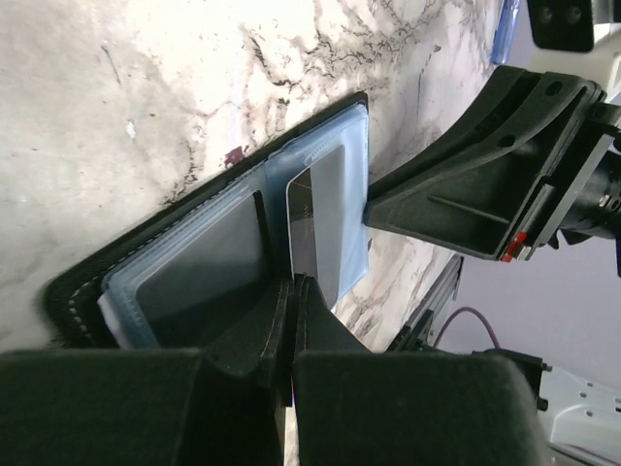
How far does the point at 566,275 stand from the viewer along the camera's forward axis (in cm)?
63.2

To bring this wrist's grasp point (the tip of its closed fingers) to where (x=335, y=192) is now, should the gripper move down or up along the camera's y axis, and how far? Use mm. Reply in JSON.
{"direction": "up", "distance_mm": 39}

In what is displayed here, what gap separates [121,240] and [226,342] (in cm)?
3.9

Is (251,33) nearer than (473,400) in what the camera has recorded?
No

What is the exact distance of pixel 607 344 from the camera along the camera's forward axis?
2.051 ft

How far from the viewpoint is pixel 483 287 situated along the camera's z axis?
2.335 feet

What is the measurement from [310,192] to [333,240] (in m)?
0.036

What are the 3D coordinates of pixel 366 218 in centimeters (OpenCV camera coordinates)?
(2.7, -1.0, 19.8)

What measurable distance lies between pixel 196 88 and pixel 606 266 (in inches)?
27.93

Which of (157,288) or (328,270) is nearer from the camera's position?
(157,288)

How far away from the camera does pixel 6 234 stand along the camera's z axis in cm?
7.3

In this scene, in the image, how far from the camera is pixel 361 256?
0.213m

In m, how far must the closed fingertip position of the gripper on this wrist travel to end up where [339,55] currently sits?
0.101

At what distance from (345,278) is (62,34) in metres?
0.157

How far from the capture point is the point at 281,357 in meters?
0.075

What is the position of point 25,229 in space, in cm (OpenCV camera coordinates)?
(-5.8, -0.2, 7.6)

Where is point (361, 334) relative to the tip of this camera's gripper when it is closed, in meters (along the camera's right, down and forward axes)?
(0.044, 0.056, 0.146)

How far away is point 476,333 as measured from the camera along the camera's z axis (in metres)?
0.739

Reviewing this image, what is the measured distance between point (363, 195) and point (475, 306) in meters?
0.624

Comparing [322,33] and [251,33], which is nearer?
[251,33]

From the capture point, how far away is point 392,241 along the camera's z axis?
0.308 m

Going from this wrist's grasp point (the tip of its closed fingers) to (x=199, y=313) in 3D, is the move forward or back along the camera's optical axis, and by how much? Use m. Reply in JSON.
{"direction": "back", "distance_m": 0.031}

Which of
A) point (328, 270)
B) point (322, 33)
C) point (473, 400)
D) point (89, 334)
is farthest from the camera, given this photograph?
point (328, 270)

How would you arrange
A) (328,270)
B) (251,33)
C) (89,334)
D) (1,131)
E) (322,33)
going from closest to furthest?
(1,131)
(89,334)
(251,33)
(322,33)
(328,270)

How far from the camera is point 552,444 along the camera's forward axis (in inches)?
14.59

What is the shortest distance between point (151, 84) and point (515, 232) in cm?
19.2

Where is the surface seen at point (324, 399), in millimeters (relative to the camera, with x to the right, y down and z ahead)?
(1, 13, 30)
